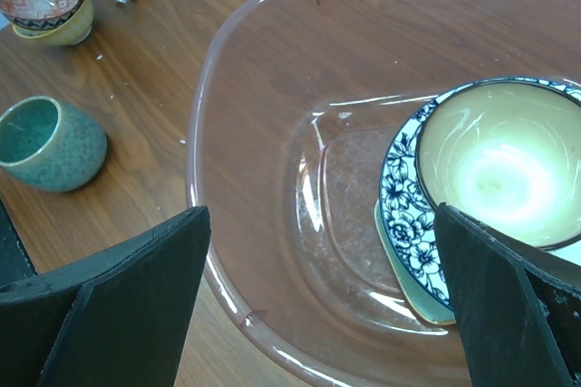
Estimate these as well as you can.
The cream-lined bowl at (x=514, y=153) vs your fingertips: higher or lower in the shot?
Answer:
higher
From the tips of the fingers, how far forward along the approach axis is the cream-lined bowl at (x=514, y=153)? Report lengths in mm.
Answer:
123 mm
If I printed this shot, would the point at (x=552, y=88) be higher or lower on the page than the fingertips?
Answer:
higher
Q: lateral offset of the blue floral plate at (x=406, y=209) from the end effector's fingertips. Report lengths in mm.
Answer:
right by 69 mm
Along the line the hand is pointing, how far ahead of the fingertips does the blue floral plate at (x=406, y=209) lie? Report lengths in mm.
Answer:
100 mm
